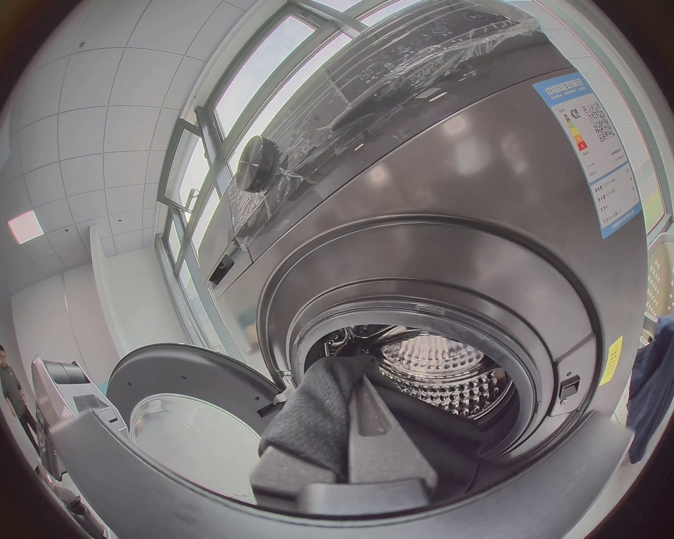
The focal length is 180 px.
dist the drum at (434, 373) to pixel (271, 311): 47.0 cm
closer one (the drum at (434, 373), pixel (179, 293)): the drum at (434, 373)
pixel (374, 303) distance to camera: 15.4 cm
